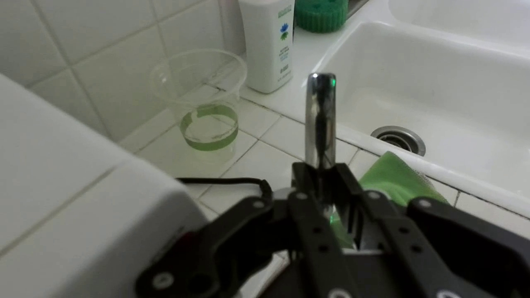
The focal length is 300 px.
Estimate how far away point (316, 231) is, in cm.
9.6
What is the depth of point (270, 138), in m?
0.392
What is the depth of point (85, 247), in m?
0.076
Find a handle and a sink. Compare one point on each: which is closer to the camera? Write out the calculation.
Handle: at (319, 120), depth ≈ 16.3 cm
Sink: at (447, 91), depth ≈ 65.7 cm
Compare the depths: 16.3 < 65.7
Answer: handle
